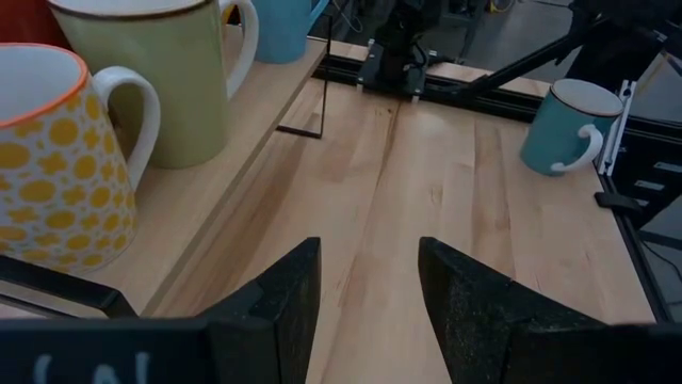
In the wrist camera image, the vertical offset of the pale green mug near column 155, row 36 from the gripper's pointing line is 7.3 centimeters up.
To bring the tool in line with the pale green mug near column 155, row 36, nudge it left.
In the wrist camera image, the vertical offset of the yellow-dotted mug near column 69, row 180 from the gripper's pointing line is 0.8 centimeters up.
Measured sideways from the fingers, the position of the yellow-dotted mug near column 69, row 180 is 13.7 centimeters left.
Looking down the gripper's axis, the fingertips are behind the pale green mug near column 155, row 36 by 11.3 centimeters.
